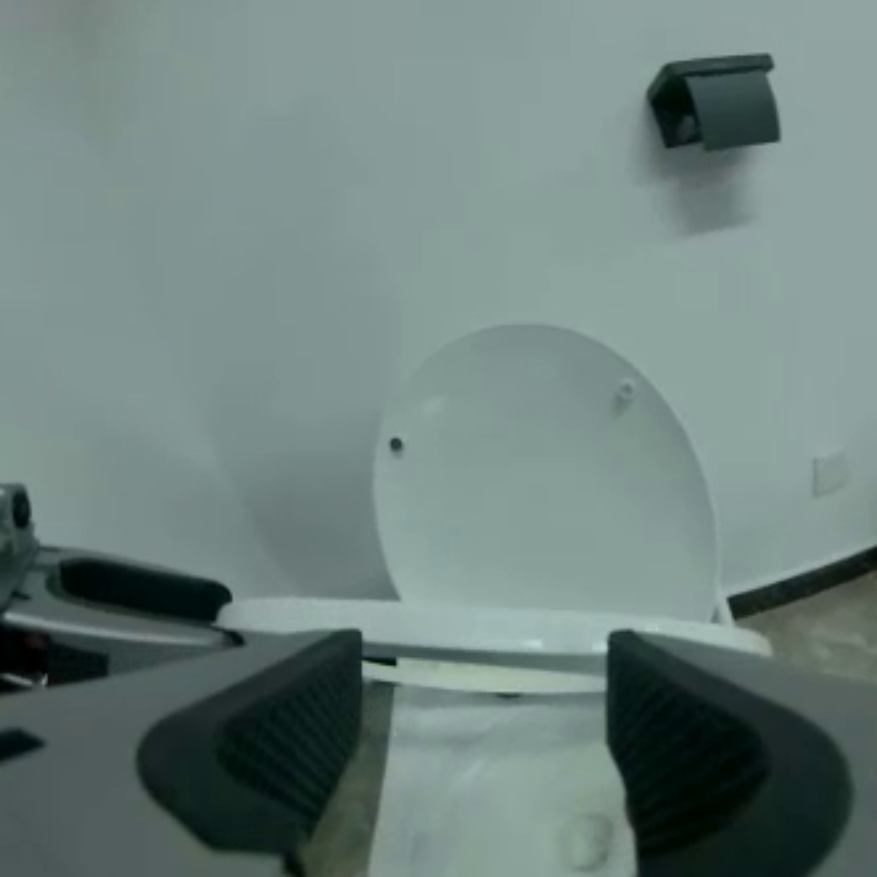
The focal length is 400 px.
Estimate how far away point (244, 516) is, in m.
0.836
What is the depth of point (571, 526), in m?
0.404
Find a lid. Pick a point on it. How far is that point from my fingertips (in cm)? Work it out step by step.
Where the fingertips would meet: at (454, 624), depth ~ 10.7 cm
Lid: at (537, 476), depth ~ 40.6 cm
Forward = object depth - fingertip depth = 40.6 - 10.7 = 29.9 cm
Right of the fingertips ~ 6.7 cm
Down from the fingertips ~ -1.2 cm
Total distance = sqrt(forward**2 + right**2 + down**2) = sqrt(29.9**2 + 6.7**2 + (-1.2)**2) = 30.7 cm
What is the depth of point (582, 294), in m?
0.612
